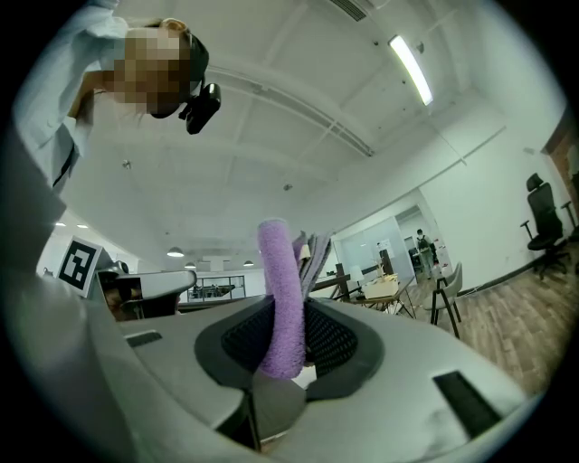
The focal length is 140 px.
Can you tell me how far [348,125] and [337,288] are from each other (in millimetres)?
3752

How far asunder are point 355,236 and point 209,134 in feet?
18.005

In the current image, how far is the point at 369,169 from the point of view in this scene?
9.115ft

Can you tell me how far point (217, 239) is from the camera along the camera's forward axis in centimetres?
567.8

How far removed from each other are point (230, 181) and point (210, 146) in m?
1.050

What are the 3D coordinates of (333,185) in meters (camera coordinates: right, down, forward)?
(1.206, -1.165, 3.657)

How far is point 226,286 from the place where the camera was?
21.280 ft

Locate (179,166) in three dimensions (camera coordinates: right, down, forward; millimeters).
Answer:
(-2429, -1319, 2343)

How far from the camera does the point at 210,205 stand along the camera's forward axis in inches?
149.47

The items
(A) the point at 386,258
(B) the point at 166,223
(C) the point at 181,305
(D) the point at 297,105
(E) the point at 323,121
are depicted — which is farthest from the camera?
(B) the point at 166,223

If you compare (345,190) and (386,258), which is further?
(345,190)

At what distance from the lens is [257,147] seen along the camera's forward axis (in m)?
2.481

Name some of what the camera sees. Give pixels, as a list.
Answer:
- cloth (282,281)

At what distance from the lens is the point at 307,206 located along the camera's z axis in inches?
178.31

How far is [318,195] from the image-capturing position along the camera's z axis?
409.0cm

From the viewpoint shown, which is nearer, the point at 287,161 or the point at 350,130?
the point at 350,130

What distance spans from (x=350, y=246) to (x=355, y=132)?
13.802 feet

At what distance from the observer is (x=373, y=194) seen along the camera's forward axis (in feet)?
9.067
